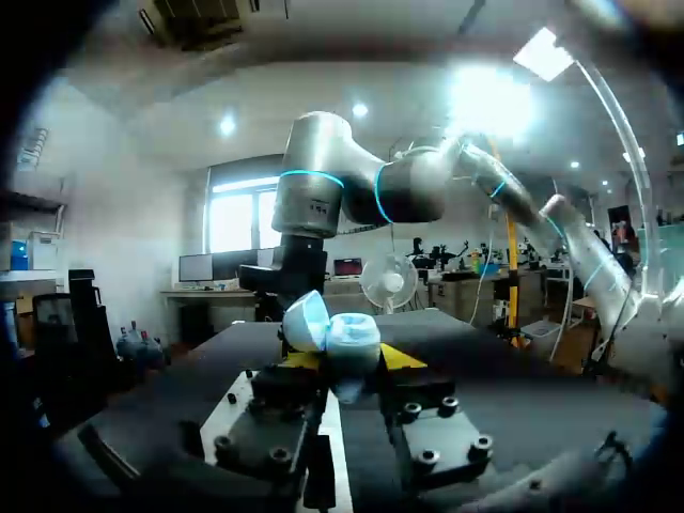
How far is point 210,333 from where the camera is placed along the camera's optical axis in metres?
2.481

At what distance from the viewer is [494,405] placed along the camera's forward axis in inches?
7.18

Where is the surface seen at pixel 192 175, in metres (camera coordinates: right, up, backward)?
(-2.457, 1.322, -2.651)

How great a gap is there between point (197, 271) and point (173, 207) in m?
0.972

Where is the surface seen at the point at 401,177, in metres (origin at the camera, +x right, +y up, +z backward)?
(0.065, 0.110, -0.279)

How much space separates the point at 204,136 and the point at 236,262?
162.1cm

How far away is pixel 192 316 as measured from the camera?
2.345 meters

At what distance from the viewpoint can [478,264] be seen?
5.492 feet

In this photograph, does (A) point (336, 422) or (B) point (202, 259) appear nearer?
(A) point (336, 422)

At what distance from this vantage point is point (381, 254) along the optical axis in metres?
1.307

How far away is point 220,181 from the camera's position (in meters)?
2.765

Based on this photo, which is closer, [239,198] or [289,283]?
[289,283]

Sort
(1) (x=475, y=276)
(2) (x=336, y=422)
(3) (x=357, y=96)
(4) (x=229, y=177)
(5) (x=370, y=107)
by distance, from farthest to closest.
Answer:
(4) (x=229, y=177) → (5) (x=370, y=107) → (3) (x=357, y=96) → (1) (x=475, y=276) → (2) (x=336, y=422)

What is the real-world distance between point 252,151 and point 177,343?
271.8cm

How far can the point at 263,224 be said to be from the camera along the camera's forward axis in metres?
2.908

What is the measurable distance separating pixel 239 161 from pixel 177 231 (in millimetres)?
1342

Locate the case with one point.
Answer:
(333, 337)

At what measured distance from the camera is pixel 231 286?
208.5 cm
